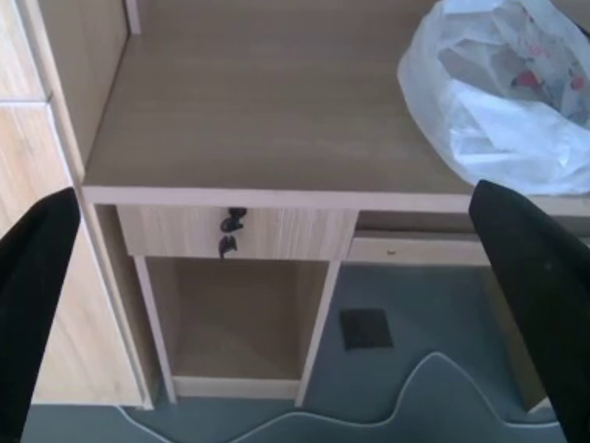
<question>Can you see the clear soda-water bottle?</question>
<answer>no</answer>
